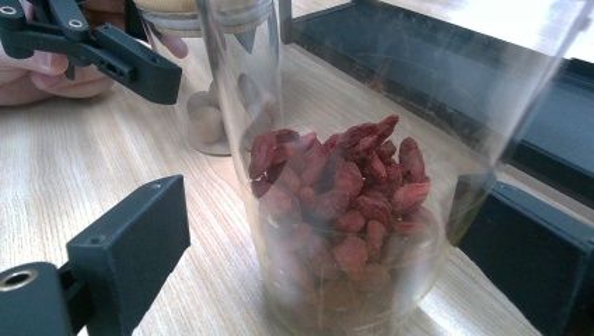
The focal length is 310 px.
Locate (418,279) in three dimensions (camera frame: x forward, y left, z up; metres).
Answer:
(0.080, -0.032, -0.029)

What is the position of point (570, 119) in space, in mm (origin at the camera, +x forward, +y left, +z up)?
(168, -153, 27)

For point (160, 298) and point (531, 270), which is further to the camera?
point (160, 298)

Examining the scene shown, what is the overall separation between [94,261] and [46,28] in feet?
0.420

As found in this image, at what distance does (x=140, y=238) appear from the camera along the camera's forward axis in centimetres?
6.7

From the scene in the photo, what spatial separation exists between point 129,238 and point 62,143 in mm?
188

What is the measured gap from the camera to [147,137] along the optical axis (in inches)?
7.95

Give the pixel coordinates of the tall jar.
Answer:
[336,210]

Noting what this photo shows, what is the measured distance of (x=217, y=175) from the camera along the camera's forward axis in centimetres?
17.3

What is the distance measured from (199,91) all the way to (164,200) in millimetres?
93

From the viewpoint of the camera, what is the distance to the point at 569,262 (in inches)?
2.33

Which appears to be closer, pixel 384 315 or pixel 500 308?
pixel 384 315

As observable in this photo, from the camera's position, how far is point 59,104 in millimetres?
239

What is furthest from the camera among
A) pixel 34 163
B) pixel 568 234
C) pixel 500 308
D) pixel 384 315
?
pixel 34 163

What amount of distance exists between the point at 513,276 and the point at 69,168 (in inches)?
8.70

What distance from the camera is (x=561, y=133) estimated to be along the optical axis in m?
0.160

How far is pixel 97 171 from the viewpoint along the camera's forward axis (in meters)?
0.180

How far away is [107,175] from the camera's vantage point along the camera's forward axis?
0.177 m
